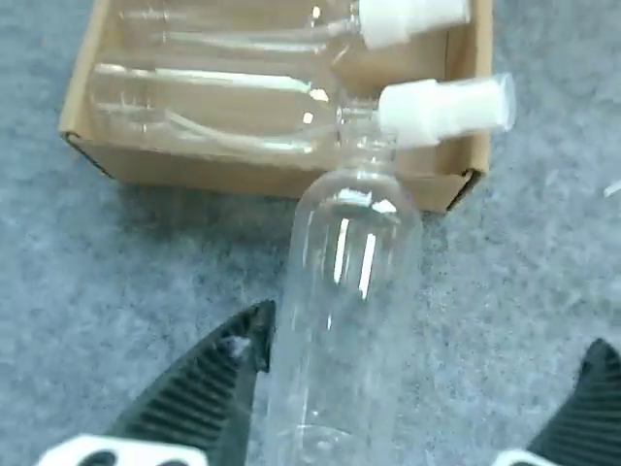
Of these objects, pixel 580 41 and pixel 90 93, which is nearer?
pixel 90 93

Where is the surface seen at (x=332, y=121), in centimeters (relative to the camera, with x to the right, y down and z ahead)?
(0.5, -5.1, 20.0)

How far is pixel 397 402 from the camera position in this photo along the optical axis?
0.544 feet

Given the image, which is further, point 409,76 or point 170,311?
point 409,76

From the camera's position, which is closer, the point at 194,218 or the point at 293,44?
the point at 194,218

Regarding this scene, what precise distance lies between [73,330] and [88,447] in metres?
0.123

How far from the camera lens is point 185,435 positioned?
0.264 feet

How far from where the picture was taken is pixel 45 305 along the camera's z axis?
18.1 centimetres

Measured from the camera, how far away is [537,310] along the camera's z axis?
174 millimetres

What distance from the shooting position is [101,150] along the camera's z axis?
0.169 m

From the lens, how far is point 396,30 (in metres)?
0.169

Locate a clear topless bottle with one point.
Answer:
(344,282)

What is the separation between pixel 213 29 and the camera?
217 mm

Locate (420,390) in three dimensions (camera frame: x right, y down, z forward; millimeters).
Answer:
(37, 60, 167)

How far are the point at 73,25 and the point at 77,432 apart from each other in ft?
0.632

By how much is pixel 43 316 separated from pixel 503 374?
0.185 metres

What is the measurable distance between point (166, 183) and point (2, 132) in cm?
8.8

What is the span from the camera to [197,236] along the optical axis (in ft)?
0.617
